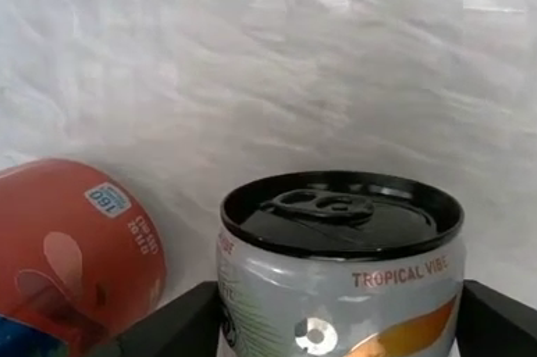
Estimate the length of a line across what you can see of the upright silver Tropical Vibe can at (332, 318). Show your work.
Physical size ~ 4.8 cm
Endpoints: (224, 318), (456, 320)
Size in pixels = sqrt((456 - 224)**2 + (320 - 318)**2) = 232 px
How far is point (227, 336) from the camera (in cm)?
9.8
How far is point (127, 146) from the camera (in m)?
0.14
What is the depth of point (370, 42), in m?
0.11
